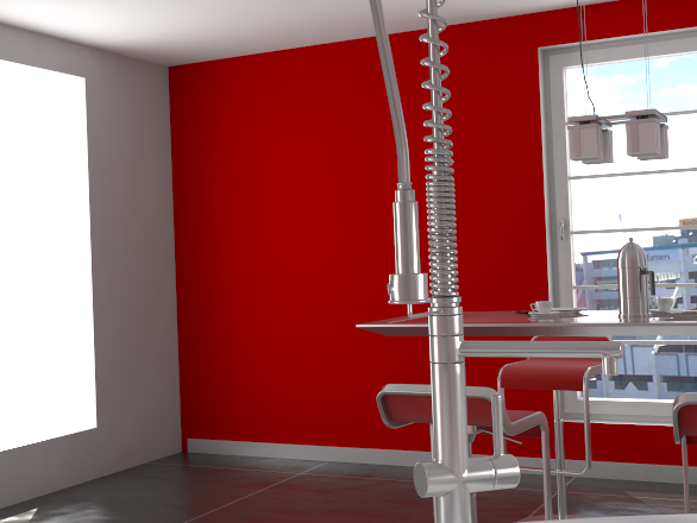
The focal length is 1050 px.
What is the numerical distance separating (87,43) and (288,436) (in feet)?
8.99

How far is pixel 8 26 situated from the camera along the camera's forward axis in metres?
5.63

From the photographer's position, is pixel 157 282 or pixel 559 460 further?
pixel 157 282

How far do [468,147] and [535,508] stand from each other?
2.10 meters

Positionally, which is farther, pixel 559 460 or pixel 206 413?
pixel 206 413

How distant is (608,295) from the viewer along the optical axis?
19.7ft

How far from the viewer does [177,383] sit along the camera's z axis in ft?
23.1

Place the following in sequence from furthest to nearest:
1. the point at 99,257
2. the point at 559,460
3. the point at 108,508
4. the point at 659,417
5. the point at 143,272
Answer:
the point at 143,272
the point at 99,257
the point at 659,417
the point at 108,508
the point at 559,460

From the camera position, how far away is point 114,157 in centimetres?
647

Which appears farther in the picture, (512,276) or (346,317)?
(346,317)

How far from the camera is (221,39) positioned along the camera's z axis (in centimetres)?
629

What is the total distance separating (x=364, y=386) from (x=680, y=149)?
2276mm

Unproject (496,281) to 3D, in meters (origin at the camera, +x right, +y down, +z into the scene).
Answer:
(0.84, 0.11, 6.14)

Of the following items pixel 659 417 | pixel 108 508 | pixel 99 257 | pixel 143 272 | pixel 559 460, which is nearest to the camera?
pixel 559 460

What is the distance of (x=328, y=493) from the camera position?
5.67 m

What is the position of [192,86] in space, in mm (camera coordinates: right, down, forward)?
(-1044, -1173, 6970)

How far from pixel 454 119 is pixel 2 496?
3293mm

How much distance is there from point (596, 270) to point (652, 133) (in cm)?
235

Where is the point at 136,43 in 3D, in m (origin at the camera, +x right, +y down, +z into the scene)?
(-1.28, -1.32, 6.26)

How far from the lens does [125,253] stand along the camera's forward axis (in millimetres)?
6543

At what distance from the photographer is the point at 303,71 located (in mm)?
6625

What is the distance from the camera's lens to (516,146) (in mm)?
6079

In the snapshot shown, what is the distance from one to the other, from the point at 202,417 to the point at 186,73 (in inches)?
90.8
